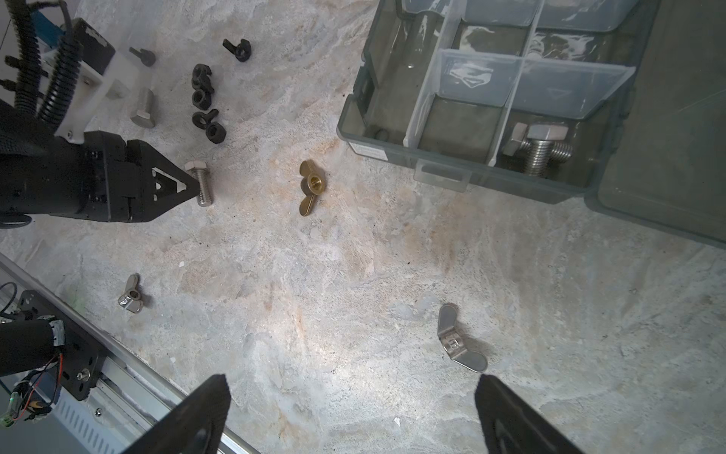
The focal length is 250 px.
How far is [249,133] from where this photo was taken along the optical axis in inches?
12.43

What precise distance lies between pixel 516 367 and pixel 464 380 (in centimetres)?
4.3

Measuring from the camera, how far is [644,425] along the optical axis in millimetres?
187

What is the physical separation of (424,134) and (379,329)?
0.607 ft

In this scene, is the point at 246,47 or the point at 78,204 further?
the point at 246,47

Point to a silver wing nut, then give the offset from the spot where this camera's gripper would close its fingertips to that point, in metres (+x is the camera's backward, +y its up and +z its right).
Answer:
(459, 341), offset (-0.120, -0.028, 0.093)

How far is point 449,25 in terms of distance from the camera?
218mm

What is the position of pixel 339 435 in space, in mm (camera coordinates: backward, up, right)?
(-249, -176, -11)

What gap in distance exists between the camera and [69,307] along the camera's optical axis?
383 mm

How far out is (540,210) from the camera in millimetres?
219

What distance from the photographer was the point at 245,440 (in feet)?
0.912

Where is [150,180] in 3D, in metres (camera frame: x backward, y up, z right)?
(-0.244, 0.056, -0.192)

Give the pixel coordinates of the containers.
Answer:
(443, 173)

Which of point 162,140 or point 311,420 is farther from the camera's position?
point 162,140

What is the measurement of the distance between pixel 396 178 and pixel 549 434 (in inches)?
8.67

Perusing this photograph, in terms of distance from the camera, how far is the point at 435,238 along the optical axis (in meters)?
0.242

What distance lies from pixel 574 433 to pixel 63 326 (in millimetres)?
609

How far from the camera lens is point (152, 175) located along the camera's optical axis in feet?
0.811
